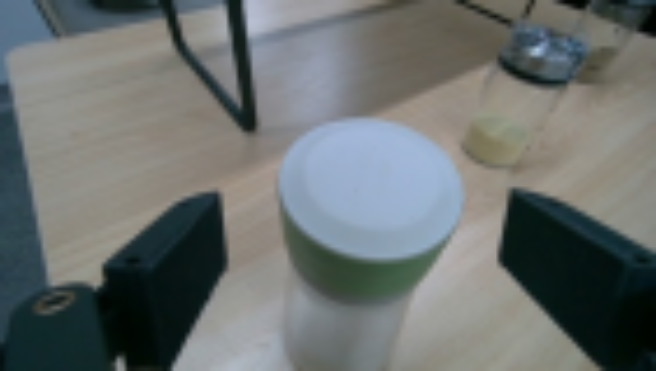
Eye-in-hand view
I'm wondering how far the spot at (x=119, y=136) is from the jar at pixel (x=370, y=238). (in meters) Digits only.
0.364
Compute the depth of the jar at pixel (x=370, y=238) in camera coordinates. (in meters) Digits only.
0.117
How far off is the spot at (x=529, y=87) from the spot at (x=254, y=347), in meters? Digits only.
0.308
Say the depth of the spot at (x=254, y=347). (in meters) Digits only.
0.229
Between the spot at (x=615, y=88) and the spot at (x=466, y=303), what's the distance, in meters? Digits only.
0.446
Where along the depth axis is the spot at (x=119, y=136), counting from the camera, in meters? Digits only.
0.374
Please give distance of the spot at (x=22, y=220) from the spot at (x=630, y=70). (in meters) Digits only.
1.498
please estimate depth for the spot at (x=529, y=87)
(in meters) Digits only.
0.293
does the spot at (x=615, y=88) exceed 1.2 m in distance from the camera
nope
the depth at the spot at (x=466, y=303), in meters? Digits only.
0.261
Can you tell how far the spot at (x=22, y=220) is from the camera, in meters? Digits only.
1.003
